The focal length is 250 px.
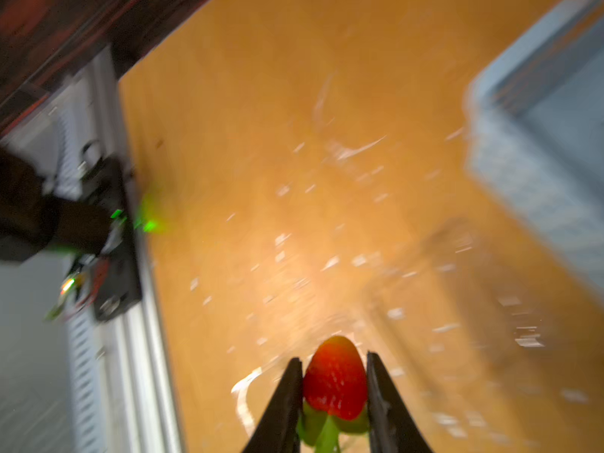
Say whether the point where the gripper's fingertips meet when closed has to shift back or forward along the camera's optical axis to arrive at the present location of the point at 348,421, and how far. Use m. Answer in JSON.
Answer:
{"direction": "back", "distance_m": 0.018}

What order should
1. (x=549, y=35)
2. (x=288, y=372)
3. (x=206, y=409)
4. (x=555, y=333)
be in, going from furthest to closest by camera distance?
1. (x=206, y=409)
2. (x=555, y=333)
3. (x=549, y=35)
4. (x=288, y=372)

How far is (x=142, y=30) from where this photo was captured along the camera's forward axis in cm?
45.9

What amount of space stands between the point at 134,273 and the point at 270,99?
9.72 inches

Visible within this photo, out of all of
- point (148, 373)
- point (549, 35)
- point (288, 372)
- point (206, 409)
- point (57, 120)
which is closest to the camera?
point (288, 372)

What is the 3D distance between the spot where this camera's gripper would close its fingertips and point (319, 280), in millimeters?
135

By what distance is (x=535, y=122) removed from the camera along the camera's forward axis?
178mm

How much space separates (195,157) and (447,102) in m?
0.284

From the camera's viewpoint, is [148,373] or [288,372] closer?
[288,372]

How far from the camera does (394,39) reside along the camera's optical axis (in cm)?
24.4

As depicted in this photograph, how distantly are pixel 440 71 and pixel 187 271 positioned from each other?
31.8 cm

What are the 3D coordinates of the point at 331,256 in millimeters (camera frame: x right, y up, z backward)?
(28, -25, -229)

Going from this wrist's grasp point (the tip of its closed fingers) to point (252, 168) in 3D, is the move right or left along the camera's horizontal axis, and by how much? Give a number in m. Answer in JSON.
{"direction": "left", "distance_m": 0.062}

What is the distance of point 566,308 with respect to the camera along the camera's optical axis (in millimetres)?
152

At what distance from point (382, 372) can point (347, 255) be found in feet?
0.474

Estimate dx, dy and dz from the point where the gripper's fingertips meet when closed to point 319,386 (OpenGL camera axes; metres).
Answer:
(-0.004, 0.003, 0.014)

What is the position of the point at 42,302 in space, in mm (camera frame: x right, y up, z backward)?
(-360, -98, -388)

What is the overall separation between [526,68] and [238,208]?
256 millimetres

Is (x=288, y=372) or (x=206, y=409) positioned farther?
(x=206, y=409)

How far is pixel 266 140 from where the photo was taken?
0.940ft

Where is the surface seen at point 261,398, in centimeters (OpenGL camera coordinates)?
(-1.1, -4.6, -7.4)

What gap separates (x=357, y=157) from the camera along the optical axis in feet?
0.776

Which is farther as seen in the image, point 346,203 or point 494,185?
point 346,203

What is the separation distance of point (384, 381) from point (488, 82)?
5.87 inches

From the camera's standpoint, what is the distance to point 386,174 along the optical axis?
22.1 cm

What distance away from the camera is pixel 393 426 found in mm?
61

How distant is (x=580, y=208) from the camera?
0.110 metres
